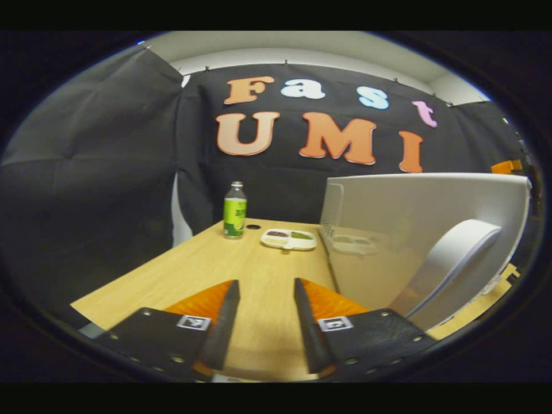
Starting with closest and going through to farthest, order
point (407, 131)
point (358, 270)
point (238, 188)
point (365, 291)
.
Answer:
point (365, 291) < point (358, 270) < point (238, 188) < point (407, 131)

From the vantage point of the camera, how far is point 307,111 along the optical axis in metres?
0.82

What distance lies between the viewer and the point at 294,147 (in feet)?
2.82

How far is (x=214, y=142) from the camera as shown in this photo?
90.9 cm

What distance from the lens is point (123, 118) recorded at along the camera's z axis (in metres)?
0.50

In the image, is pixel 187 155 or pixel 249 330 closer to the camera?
pixel 249 330

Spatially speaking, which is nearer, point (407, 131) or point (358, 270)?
point (358, 270)

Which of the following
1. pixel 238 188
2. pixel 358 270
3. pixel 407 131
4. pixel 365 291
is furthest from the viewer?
pixel 407 131

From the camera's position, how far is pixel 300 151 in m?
0.86

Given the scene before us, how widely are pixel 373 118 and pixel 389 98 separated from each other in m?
0.26

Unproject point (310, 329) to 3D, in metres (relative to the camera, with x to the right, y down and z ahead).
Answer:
(0.021, 0.075, 0.077)

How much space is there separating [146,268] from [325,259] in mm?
452

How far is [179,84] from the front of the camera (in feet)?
2.72

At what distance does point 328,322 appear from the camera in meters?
0.07

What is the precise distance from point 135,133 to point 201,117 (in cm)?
43.3

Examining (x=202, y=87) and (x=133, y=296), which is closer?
(x=133, y=296)

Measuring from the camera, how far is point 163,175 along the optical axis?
2.713 feet

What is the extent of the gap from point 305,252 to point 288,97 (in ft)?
2.84

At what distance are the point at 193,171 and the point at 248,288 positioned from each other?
88.3 centimetres

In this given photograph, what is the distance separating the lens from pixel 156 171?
2.517ft

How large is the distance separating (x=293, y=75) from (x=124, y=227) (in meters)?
1.27

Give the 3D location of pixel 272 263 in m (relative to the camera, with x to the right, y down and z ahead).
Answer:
(-0.008, 0.158, 0.433)

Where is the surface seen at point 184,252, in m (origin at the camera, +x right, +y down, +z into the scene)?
(-0.235, 0.133, 0.419)
